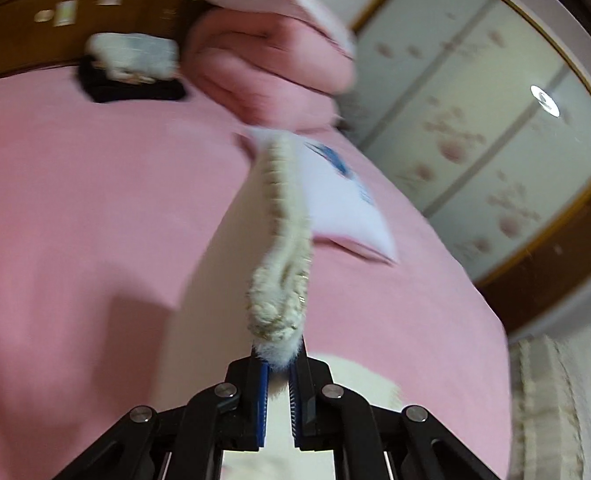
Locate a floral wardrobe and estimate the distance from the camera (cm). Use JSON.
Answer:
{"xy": [473, 138], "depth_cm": 145.8}

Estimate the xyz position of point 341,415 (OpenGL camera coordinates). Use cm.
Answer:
(1.2, -4.3, -5.7)

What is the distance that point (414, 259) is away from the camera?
90.0 centimetres

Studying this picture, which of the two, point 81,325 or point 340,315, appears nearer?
point 81,325

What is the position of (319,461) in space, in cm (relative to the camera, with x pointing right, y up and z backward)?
(3.9, -29.1, -27.2)

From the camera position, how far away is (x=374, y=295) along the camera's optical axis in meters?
0.610

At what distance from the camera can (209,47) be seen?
0.706 metres

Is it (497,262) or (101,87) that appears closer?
(101,87)

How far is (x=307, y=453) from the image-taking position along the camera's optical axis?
0.896ft

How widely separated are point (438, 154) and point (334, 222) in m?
1.558

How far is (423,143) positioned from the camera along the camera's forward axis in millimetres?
1684

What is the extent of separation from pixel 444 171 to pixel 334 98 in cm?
96.8

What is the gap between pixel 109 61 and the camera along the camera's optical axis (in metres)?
0.492

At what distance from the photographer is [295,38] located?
663mm

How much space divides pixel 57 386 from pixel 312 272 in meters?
0.469

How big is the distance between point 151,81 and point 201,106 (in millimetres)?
190

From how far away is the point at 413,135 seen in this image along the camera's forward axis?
5.586 ft

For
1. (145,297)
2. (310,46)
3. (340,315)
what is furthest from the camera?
(310,46)

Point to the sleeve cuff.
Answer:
(279,297)
